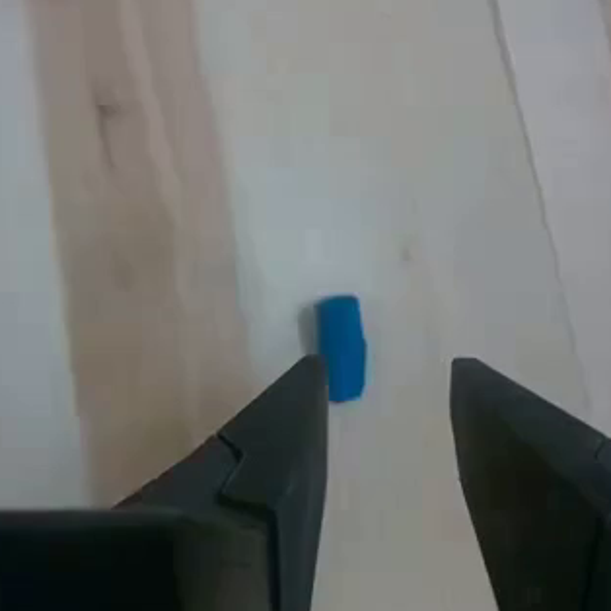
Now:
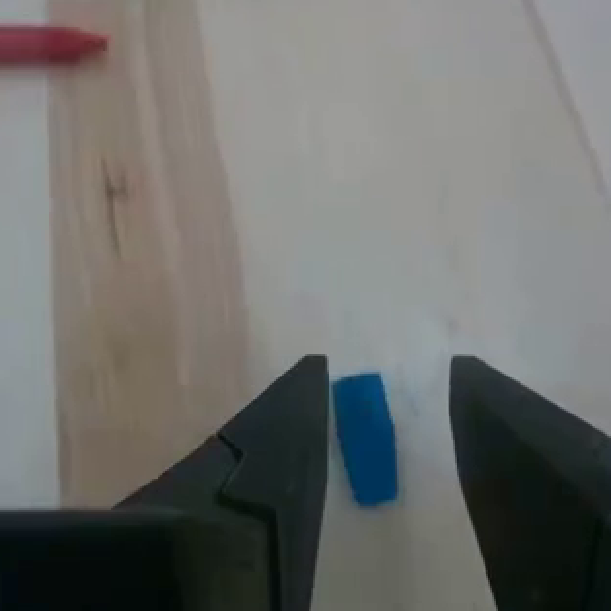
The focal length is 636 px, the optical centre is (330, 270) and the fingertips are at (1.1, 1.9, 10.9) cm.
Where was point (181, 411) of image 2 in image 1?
[182, 323]
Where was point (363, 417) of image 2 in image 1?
[341, 332]
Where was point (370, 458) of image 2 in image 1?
[346, 366]
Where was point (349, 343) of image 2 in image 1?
[324, 265]
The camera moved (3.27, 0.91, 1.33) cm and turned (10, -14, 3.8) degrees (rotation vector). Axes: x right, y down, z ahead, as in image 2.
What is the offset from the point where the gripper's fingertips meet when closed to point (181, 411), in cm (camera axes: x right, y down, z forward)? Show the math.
Same point in image 1: (182, 323)
Lens distortion: small
Corrected for the turn = (182, 323) rotated by (-10, 14, -3.8) degrees = (346, 440)
Shift in x = 346 - 181 = 165 px
Pixels from centre = 346 - 330 = 16 px
Depth = (focal length * move right - pixels from centre * move ahead) / shift = (636 * 3.27 - 16 * 1.33) / 165 = (2079.72 - 21.28) / 165 = 2058.44 / 165 = 12.5 cm
Right of the camera = (x - centre x) * depth / focal length = (181 - 330) * 12.5 / 636 = -2.9 cm
Down from the camera = (y - centre y) * depth / focal length = (411 - 270) * 12.5 / 636 = 2.8 cm
Offset = (right, down, depth) - fingertips = (-2.9, 2.8, 12.5) - (1.1, 1.9, 10.9) = (-4.0, 0.9, 1.6) cm
Between the fingers? maybe
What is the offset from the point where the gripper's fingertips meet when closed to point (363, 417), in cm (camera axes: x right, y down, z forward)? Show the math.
Same point in image 1: (341, 332)
Lens distortion: small
Corrected for the turn = (341, 332) rotated by (-10, 14, -3.8) degrees = (512, 446)
Shift in x = 512 - 363 = 149 px
Pixels from centre = 512 - 330 = 182 px
Depth = (focal length * move right - pixels from centre * move ahead) / shift = (636 * 3.27 - 182 * 1.33) / 149 = (2079.72 - 242.06) / 149 = 1837.66 / 149 = 12.3 cm
Right of the camera = (x - centre x) * depth / focal length = (363 - 330) * 12.3 / 636 = 0.6 cm
Down from the camera = (y - centre y) * depth / focal length = (417 - 270) * 12.3 / 636 = 2.8 cm
Offset = (right, down, depth) - fingertips = (0.6, 2.8, 12.3) - (1.1, 1.9, 10.9) = (-0.5, 0.9, 1.4) cm
Between the fingers? maybe
